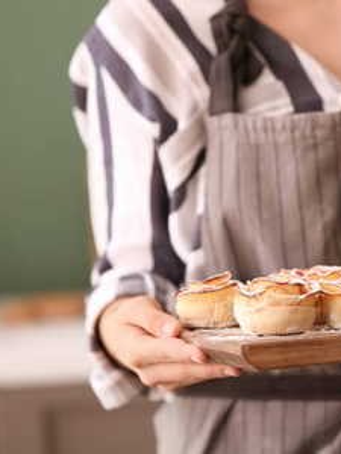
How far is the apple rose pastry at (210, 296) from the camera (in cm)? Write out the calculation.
Edge pixels: (174, 300), (233, 300)
True size ≈ 5.1 cm
Size in pixels = 233 − 174 = 59 px
Focal length ≈ 1570 px
Depth = focal length × true size / size in pixels = 1570 × 5.1 / 59 = 135.7 cm
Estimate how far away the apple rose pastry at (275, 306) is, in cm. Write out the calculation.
Edge pixels: (232, 307), (318, 307)
True size ≈ 6.9 cm
Size in pixels = 318 − 232 = 86 px
Depth = focal length × true size / size in pixels = 1570 × 6.9 / 86 = 126.0 cm
